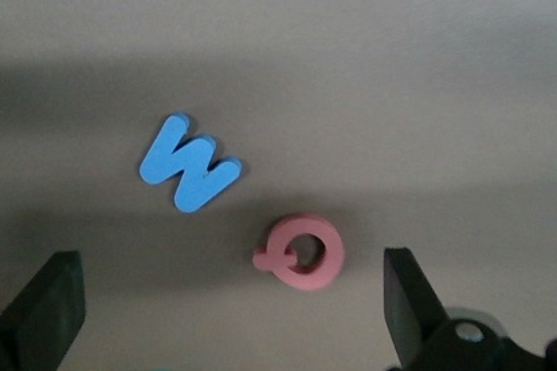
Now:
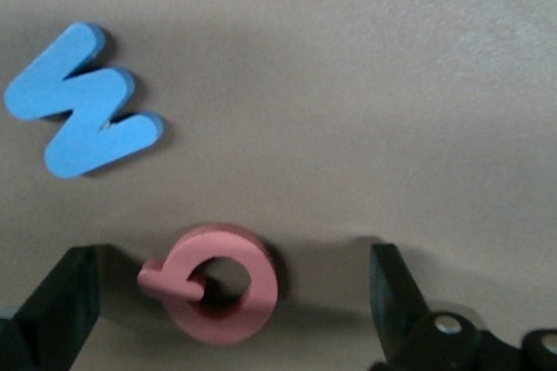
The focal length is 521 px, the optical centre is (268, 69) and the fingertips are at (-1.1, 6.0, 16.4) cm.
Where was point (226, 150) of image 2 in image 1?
[284, 167]
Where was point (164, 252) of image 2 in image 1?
[264, 240]
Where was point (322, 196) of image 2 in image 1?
[356, 179]
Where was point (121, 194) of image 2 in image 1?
[227, 212]
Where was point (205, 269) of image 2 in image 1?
[294, 243]
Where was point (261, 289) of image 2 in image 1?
[333, 251]
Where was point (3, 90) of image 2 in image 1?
[137, 169]
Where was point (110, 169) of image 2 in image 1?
[216, 198]
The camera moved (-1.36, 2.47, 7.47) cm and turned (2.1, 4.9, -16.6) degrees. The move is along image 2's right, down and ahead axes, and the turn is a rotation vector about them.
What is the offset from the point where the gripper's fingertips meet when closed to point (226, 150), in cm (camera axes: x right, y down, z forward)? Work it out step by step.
Same point in image 1: (284, 167)
Lens distortion: small
Corrected for the turn = (284, 167) rotated by (-2.1, -4.9, 16.6) degrees = (208, 181)
Parallax in y = 181 - 150 = 31 px
Pixels from centre = 181 - 69 = 112 px
Depth = (focal length × move down - pixels from centre × move ahead) / parallax = (521 × 2.47 - 112 × 7.47) / 31 = (1286.87 - 836.64) / 31 = 450.23 / 31 = 14.5 cm
Right of the camera = (x - centre x) × depth / focal length = (226 - 268) × 14.5 / 521 = -1.2 cm
Down from the camera = (y - centre y) × depth / focal length = (150 - 69) × 14.5 / 521 = 2.3 cm
From the fingertips = (right, down, depth) - fingertips = (-1.2, 2.3, 14.5) - (-1.1, 6.0, 16.4) = (-0.1, -3.7, -1.9) cm
Would closing now pinch that exact spot? no
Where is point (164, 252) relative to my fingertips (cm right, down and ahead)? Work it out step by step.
Same point in image 1: (264, 240)
Lens distortion: small
Corrected for the turn = (264, 240) rotated by (-2.1, -4.9, 16.6) degrees = (167, 248)
Parallax in y = 248 - 252 = -4 px, too small to triangulate
Depth ≈ 15.0 cm
Right of the camera = (x - centre x) × depth / focal length = (164 - 268) × 15.0 / 521 = -3.0 cm
Down from the camera = (y - centre y) × depth / focal length = (252 - 69) × 15.0 / 521 = 5.3 cm
From the fingertips = (right, down, depth) - fingertips = (-3.0, 5.3, 15.0) - (-1.1, 6.0, 16.4) = (-1.9, -0.7, -1.4) cm
Would closing now pinch that exact spot? yes
